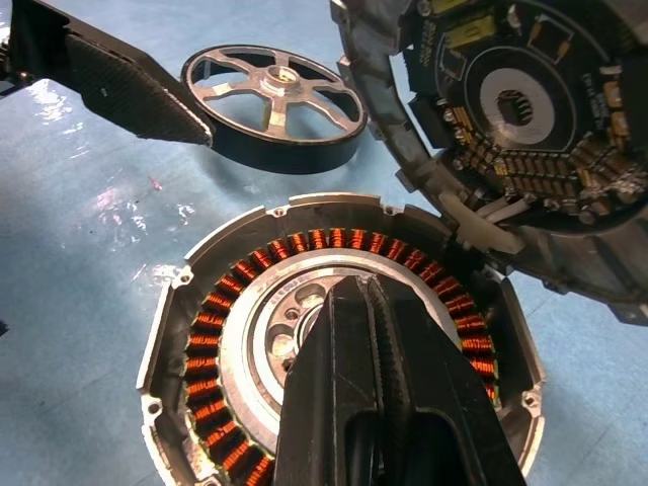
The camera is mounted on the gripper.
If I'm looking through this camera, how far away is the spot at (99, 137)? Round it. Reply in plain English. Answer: From the lens, the spot at (99, 137) is about 8 inches away.
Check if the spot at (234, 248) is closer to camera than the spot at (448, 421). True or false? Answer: False.
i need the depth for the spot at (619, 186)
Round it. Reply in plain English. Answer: From the viewpoint of this photo, the spot at (619, 186) is 3 inches away.
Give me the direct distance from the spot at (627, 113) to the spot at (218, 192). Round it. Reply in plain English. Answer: The distance from the spot at (627, 113) to the spot at (218, 192) is 6 inches.
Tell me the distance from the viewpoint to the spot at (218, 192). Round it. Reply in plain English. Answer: The spot at (218, 192) sits 7 inches from the camera.
